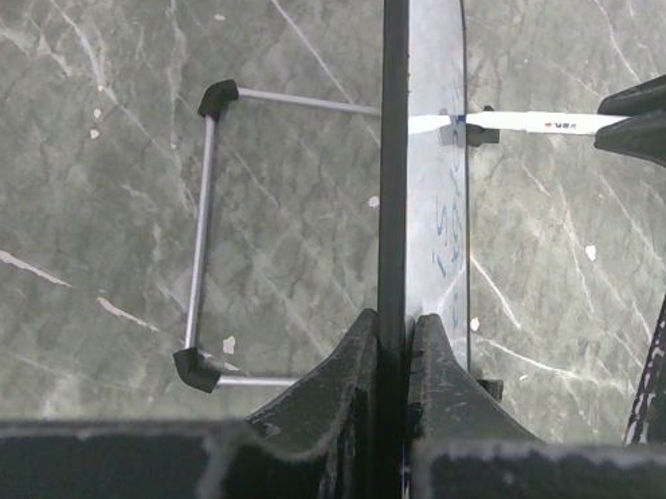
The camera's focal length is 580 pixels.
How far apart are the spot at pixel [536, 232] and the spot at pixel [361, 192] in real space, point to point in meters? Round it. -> approx. 0.12 metres
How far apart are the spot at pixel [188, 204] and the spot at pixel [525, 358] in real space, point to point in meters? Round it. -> approx. 0.21 metres
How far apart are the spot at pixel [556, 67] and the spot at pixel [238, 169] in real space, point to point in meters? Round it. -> approx. 0.24 metres
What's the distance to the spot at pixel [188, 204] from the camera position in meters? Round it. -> approx. 0.31 metres
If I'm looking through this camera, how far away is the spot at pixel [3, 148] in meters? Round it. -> approx. 0.29 metres
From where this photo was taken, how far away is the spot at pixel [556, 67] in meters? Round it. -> approx. 0.40 metres
